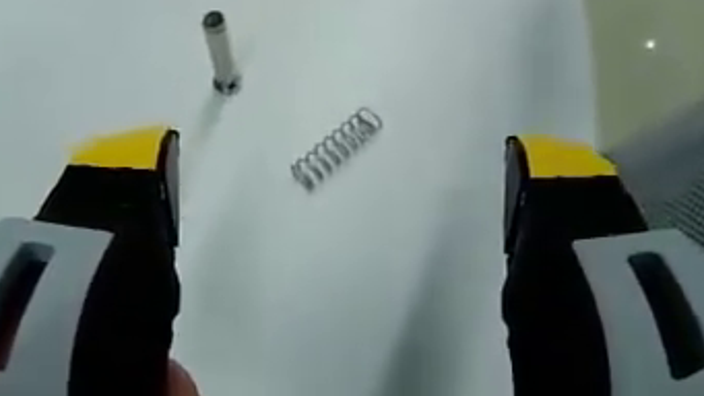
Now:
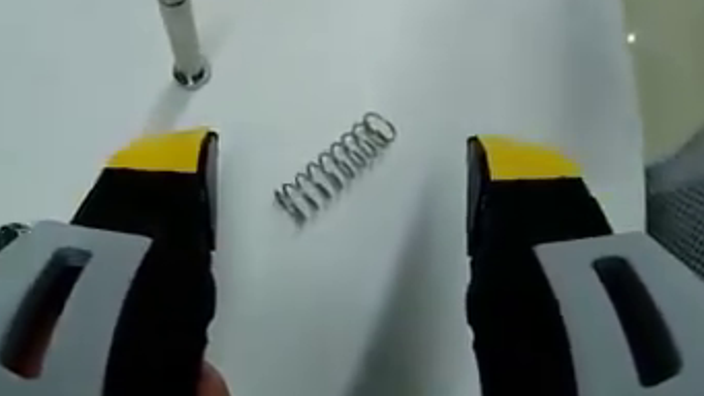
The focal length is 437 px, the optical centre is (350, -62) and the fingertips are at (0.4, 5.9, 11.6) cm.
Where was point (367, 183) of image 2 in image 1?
[361, 162]
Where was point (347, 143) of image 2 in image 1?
[345, 130]
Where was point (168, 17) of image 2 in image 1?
[210, 41]
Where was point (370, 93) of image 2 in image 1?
[373, 92]
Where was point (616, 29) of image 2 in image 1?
[581, 39]
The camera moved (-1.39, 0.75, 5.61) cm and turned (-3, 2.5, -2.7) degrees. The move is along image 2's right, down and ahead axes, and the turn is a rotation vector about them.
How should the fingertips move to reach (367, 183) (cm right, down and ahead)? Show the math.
In image 1: (361, 162)
Lens distortion: noticeable, but triangulation still works here
Corrected for the turn = (361, 162) rotated by (3, -2.5, 2.7) degrees = (332, 134)
Disparity in y = 134 - 183 = -49 px
Pixels from centre = 134 - (-62) = 196 px
Depth = (focal length × move down - pixels from centre × move ahead) / disparity = (437 × 0.75 - 196 × 5.61) / (-49) = (327.75 - 1099.56) / (-49) = -771.81 / (-49) = 15.8 cm
Right of the camera ≈ 0.7 cm
Down from the camera ≈ 10.0 cm
Offset = (right, down, depth) - fingertips = (0.7, 10.0, 15.8) - (0.4, 5.9, 11.6) = (0.3, 4.1, 4.2) cm
If I closed now, would that point be between the fingertips? no
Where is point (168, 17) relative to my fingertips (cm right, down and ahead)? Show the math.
In image 1: (210, 41)
Lens distortion: too large to triangulate
Estimated depth ≈ 14.0 cm
Right of the camera ≈ -6.3 cm
Down from the camera ≈ 2.7 cm
Offset = (right, down, depth) - fingertips = (-6.3, 2.7, 14.0) - (0.4, 5.9, 11.6) = (-6.7, -3.2, 2.4) cm
If I closed now, would that point be between the fingertips? no
